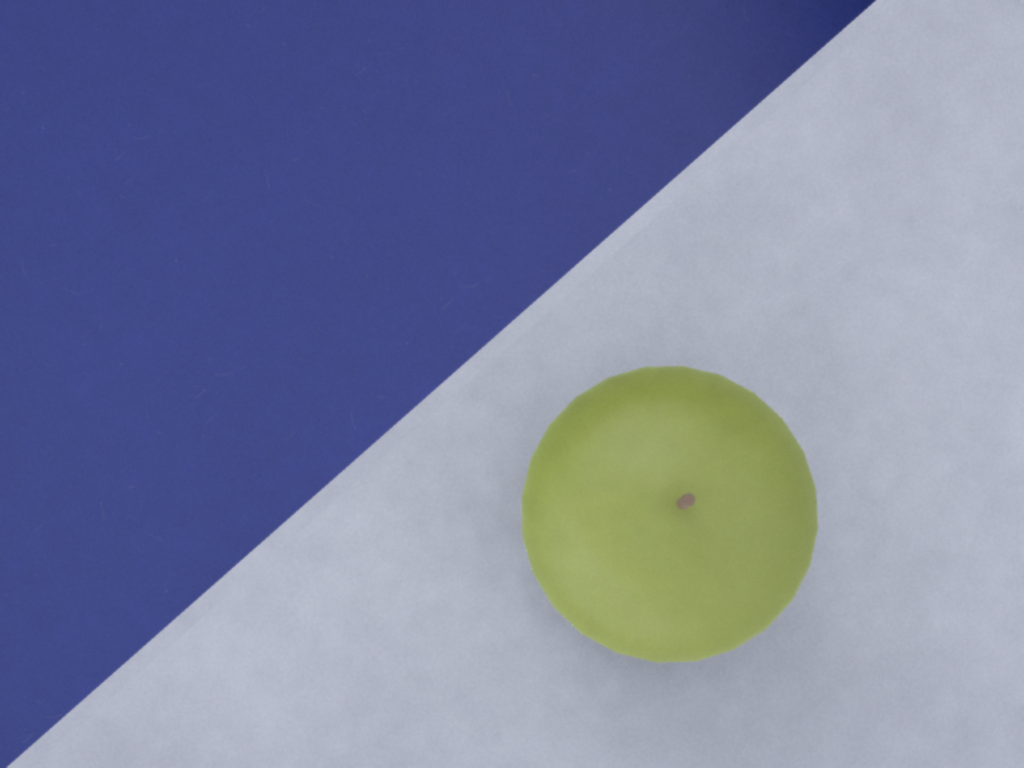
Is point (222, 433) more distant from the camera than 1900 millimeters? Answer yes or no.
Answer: no
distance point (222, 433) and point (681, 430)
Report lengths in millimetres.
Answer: Somewhere around 710 millimeters.
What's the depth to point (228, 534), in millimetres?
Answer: I'd estimate 971 millimeters.
